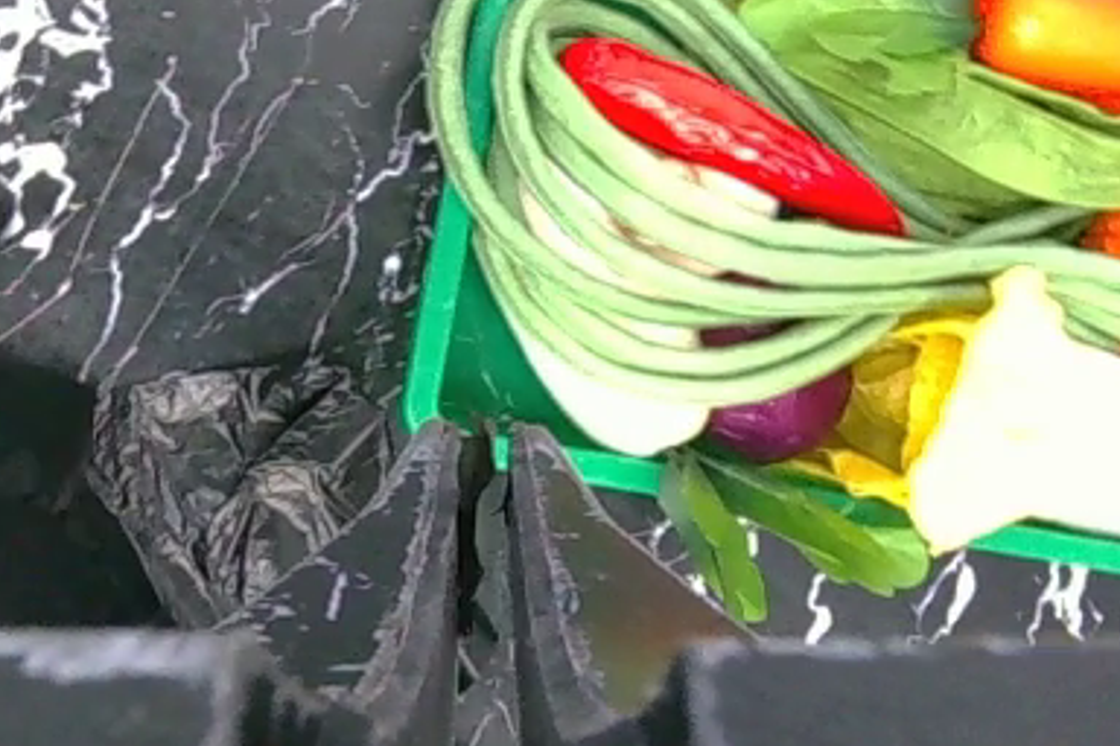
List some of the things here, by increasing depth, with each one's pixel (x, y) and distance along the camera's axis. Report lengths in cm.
white radish: [631, 423]; 40.0 cm
green leafy vegetable: [885, 560]; 40.5 cm
red chili pepper: [686, 115]; 41.2 cm
purple eggplant: [786, 426]; 42.9 cm

